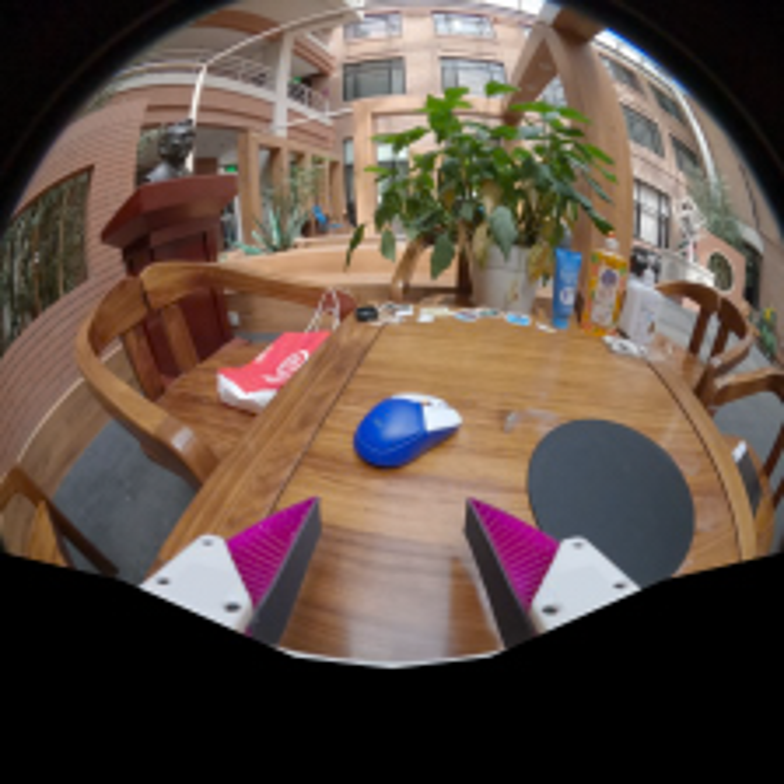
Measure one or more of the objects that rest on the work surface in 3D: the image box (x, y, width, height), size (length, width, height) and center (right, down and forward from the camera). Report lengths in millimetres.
blue computer mouse: [354, 396, 108, 73], [95, 50, 40], [14, 36, 276] mm

